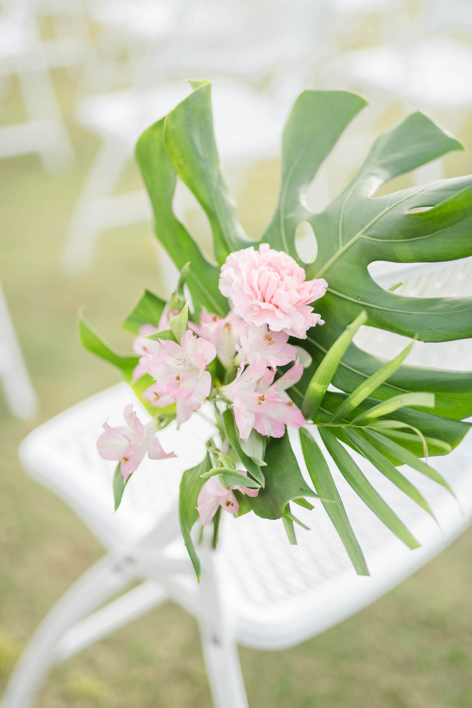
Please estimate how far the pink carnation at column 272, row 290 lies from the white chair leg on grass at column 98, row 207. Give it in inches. ~44.7 inches.
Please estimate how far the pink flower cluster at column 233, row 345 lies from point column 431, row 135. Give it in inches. ~8.3 inches.
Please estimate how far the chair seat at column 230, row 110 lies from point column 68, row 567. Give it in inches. ~31.0 inches.
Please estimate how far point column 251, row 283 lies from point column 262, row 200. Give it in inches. ~54.5 inches.
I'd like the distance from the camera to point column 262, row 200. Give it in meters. ~2.018 meters.
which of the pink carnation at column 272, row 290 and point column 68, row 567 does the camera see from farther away Point column 68, row 567.
